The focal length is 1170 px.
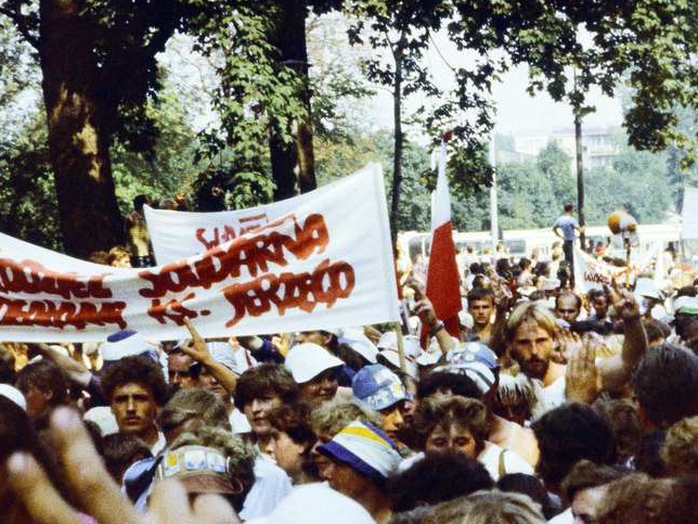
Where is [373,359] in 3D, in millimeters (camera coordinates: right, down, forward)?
(178, 677, 8138)

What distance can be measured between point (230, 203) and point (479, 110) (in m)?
4.41

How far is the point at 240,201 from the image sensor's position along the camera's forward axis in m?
16.5

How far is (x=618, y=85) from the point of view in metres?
17.0

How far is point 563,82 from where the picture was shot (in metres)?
16.7

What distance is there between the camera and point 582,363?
21.0 feet

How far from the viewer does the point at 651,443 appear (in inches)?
167

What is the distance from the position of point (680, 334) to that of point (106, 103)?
9568mm

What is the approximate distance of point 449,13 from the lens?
53.5ft

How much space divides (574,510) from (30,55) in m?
17.5

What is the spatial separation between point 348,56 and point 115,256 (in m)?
19.3

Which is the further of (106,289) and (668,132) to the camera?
(668,132)

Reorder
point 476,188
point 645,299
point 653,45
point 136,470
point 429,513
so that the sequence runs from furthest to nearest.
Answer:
point 476,188 → point 653,45 → point 645,299 → point 136,470 → point 429,513

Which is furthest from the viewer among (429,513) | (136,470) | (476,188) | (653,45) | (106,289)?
(476,188)

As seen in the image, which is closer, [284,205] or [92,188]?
[284,205]

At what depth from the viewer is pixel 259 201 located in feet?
55.0

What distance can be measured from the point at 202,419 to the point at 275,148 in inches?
444

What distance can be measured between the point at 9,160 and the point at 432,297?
45.1 feet

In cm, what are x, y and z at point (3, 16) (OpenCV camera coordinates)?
(-426, -306, 1528)

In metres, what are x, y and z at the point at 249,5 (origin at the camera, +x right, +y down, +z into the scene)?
(-1.21, -3.19, 14.84)

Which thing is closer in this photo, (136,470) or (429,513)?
(429,513)

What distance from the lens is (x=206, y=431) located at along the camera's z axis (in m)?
4.62

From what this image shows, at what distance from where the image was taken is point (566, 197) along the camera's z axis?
6706cm
